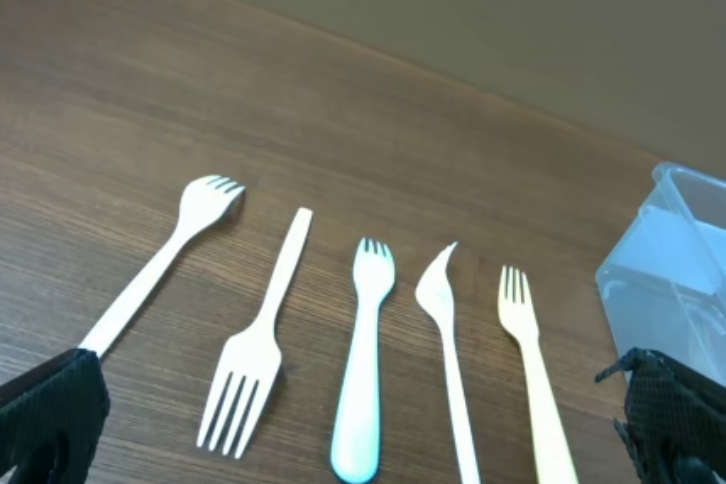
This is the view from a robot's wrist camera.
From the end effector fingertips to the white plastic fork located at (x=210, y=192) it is 26.0 cm.
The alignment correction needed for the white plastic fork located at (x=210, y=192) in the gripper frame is 9.6 cm to the left and 8.1 cm down.
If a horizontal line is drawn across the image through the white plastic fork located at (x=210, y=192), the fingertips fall below it.
